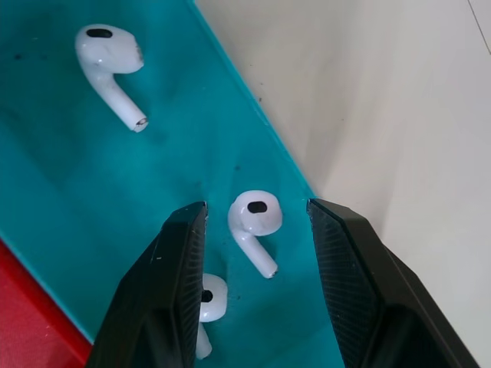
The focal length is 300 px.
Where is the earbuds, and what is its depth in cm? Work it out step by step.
Pixel: (255, 218)
Opposite edges: (255, 190), (255, 266)
Size in the image = 266 - 190 = 76 px
Actual size: about 2.9 cm
Depth = focal length * actual size / size in the image = 300 * 2.9 / 76 = 11.4 cm
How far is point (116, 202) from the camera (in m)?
0.113
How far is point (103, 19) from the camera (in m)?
0.100
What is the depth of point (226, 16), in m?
0.111
